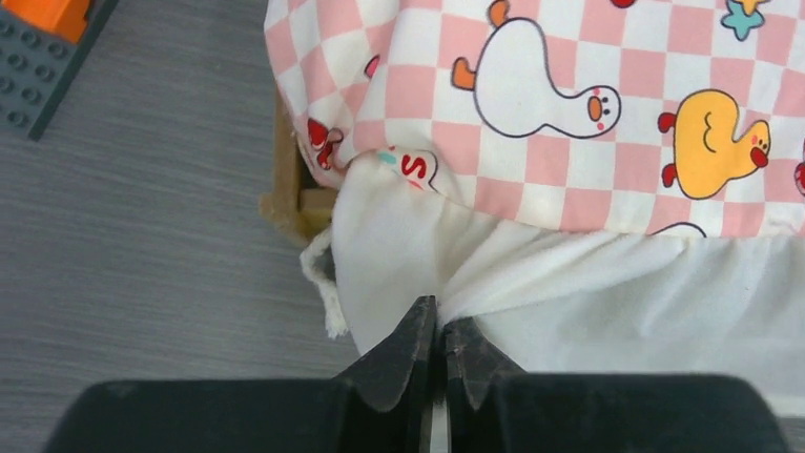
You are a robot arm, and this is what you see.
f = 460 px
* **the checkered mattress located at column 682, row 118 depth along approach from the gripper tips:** 0.057 m
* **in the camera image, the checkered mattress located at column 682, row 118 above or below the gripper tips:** above
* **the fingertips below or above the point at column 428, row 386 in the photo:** above
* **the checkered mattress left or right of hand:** right
